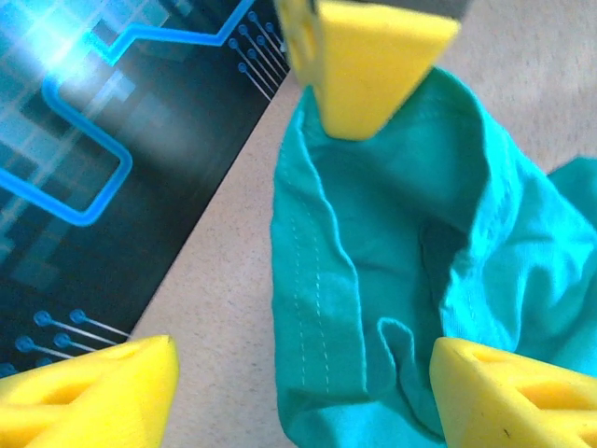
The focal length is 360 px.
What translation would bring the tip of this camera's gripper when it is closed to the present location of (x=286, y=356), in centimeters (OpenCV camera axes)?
(-0.4, 0.1, 0.3)

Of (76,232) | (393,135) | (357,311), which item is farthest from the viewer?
(76,232)

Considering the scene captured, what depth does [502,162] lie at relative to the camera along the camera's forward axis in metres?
0.103

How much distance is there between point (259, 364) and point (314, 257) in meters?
0.338

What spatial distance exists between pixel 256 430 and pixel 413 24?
378 mm

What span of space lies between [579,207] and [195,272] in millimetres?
478

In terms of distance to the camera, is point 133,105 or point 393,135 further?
point 133,105

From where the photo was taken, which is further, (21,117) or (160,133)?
(160,133)

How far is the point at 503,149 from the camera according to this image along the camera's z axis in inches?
4.08

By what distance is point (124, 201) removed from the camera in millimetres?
548

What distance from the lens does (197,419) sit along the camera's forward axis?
0.406 meters

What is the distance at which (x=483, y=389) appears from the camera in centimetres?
6.9

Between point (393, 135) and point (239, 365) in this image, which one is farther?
point (239, 365)

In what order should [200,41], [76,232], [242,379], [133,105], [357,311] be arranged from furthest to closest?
[200,41], [133,105], [76,232], [242,379], [357,311]

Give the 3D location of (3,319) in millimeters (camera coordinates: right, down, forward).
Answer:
(-376, 122, 458)

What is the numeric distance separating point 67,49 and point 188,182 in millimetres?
246

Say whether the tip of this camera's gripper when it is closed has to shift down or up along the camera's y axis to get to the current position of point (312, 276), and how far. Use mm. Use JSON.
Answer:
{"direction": "up", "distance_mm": 20}

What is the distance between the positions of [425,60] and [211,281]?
48.0cm

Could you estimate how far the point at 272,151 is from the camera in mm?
617

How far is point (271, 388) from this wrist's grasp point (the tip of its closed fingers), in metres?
0.313

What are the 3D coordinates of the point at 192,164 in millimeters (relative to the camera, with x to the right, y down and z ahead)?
(-181, -100, 621)

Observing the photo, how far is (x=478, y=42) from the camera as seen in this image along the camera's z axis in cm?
47.2

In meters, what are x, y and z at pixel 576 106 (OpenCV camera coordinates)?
(0.268, -0.113, 0.347)

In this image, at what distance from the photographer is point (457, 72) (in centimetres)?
46.6

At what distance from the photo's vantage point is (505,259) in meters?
0.117

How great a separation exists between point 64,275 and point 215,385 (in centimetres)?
26.9

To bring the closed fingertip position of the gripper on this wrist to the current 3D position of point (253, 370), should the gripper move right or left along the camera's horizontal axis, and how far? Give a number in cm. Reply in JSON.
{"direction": "left", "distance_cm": 5.1}
